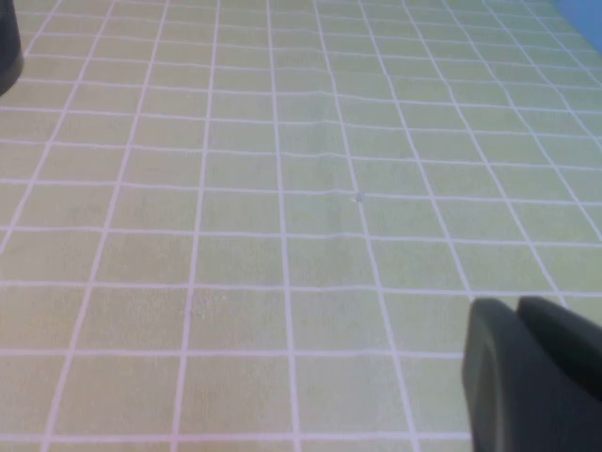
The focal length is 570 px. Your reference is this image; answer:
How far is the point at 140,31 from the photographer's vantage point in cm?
53.4

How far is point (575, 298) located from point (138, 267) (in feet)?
0.820

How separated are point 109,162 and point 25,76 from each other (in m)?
0.136

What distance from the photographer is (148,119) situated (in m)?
0.426

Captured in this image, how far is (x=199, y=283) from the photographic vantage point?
311 millimetres

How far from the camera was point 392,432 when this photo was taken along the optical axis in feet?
0.845

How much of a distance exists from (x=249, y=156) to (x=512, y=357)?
33.3 cm

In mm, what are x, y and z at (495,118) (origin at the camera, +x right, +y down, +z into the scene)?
(165, -101, 484)

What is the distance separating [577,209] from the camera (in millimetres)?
399

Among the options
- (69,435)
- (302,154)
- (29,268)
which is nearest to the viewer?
(69,435)

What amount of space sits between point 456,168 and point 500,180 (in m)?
0.032

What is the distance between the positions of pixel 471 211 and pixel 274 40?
279 mm

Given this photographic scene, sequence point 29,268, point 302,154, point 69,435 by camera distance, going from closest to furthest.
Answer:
1. point 69,435
2. point 29,268
3. point 302,154

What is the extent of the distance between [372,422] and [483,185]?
215mm

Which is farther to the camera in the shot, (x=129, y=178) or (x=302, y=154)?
(x=302, y=154)

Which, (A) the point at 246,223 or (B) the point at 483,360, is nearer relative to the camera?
(B) the point at 483,360

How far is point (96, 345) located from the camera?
0.275 m

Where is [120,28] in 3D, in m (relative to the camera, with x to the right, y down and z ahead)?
(-0.166, -0.195, 0.535)

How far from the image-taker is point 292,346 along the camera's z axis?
0.941 ft

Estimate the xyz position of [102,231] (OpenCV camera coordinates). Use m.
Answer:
(-0.114, -0.004, 0.333)

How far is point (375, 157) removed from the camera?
421 millimetres

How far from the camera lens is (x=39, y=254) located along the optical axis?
0.314 meters

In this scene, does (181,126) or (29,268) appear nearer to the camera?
(29,268)
